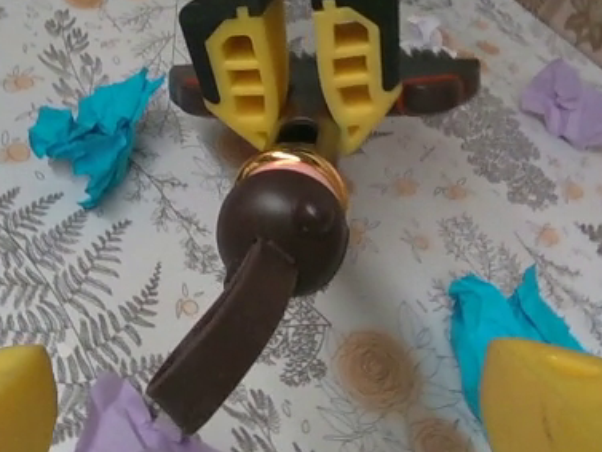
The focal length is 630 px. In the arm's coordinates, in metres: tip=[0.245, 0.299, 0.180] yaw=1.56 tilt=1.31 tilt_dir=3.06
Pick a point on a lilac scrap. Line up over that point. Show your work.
Lilac scrap: at (578, 112)
Spot straight below the gripper: below the picture
Error right in the picture ≈ 0.272 m
Error up in the picture ≈ 0.304 m
Picture right, in the arm's axes = (cos(yaw), sin(yaw)) = (cos(1.56), sin(1.56)) = (0.011, 1.000)
Picture up, in the arm's axes = (-sin(yaw), cos(yaw)) = (-1.000, 0.011)
Move = error right × picture right + error up × picture up = 0.272 × (0.011, 1.000) + 0.304 × (-1.000, 0.011) = (-0.301, 0.275) m
Target = tip + move = (0.245, 0.299) + (-0.301, 0.275) = (-0.056, 0.574) m
Distance to move = √((-0.301)² + 0.275²) = 0.408 m
Lined up to begin with (within 0.02 m)? 0.408 ≥ 0.02, so no
